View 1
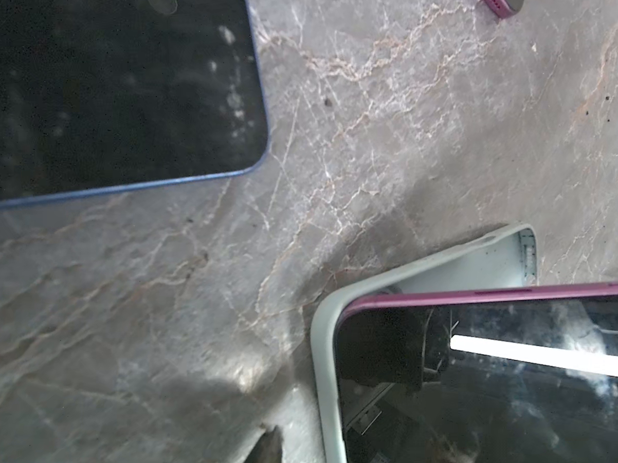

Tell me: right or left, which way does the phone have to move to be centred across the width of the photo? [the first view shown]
left

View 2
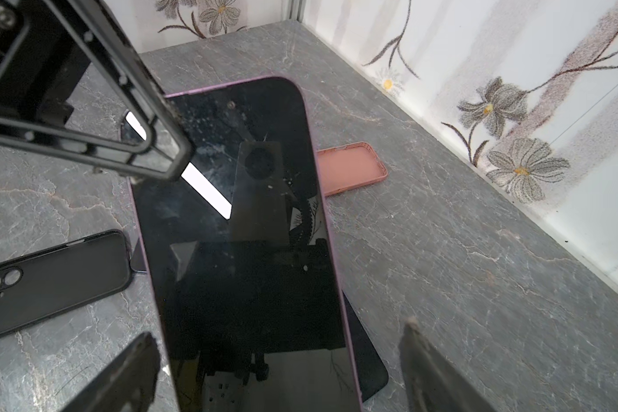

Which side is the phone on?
left

